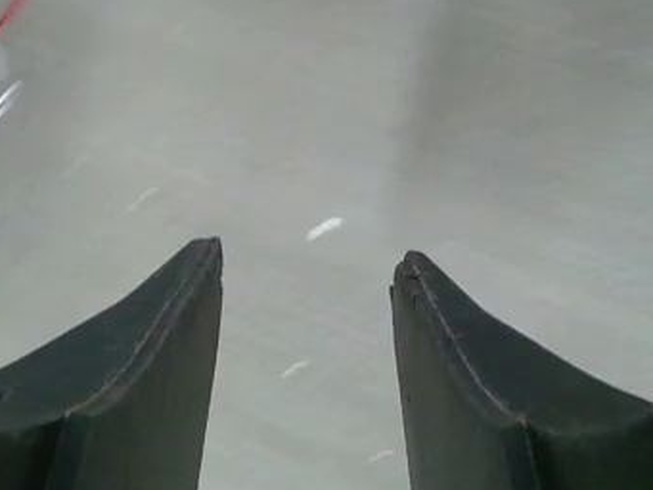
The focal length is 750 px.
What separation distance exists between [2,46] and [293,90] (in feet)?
0.437

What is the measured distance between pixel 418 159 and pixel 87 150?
14.1 centimetres

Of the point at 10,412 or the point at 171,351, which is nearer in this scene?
the point at 10,412

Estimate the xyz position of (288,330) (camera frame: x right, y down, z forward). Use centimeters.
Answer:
(-1.6, 3.4, 30.9)

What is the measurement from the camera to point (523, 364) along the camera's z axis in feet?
0.293

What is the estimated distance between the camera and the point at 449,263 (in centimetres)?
28.1

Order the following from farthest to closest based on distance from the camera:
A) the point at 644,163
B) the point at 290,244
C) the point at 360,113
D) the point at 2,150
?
the point at 2,150 > the point at 290,244 > the point at 360,113 > the point at 644,163

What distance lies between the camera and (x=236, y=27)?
0.278 meters

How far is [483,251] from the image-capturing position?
0.903 feet

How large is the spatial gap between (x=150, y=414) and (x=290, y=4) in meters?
0.210

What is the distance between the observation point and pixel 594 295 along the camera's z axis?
26.8 centimetres

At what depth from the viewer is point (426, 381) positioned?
106 mm

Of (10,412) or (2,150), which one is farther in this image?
(2,150)

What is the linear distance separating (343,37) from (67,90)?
0.402 feet

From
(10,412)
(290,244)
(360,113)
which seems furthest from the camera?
(290,244)

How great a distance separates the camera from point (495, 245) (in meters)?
0.273

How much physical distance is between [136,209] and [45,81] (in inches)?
2.64

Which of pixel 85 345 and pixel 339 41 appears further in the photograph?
pixel 339 41

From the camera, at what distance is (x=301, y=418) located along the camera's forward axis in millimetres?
319

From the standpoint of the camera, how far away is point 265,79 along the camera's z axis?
0.281 meters

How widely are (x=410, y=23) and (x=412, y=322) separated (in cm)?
16.8

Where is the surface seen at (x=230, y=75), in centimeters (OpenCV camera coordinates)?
(-3.7, -6.5, 28.5)

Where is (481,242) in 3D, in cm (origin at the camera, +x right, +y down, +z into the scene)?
(5.6, -0.1, 27.4)
